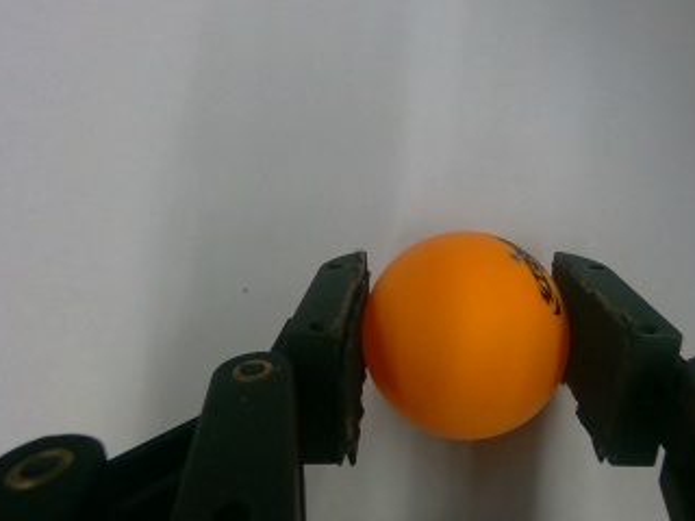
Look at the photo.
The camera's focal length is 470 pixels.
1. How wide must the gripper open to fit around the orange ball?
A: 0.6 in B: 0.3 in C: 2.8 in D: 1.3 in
D: 1.3 in
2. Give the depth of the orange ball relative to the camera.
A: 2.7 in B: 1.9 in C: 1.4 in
A: 2.7 in
